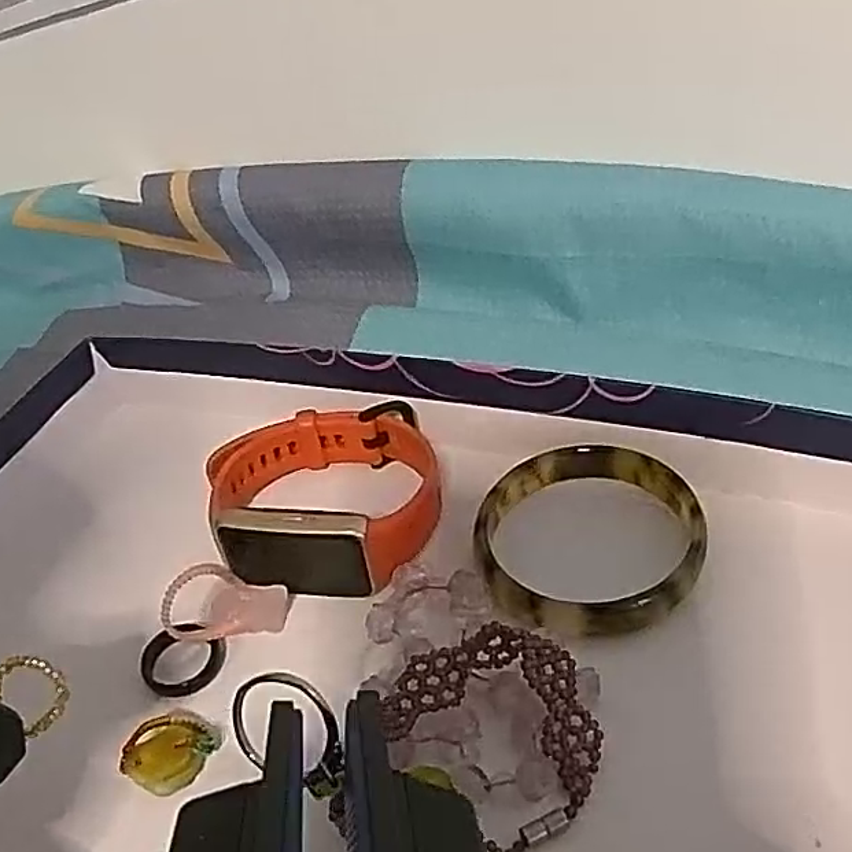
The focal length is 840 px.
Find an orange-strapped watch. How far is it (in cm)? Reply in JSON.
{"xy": [308, 550], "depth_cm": 21.4}
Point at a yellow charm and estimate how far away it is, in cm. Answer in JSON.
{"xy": [170, 748], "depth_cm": 19.0}
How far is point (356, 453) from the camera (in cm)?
25.5
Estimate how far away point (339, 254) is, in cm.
35.2
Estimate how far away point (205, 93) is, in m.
0.348
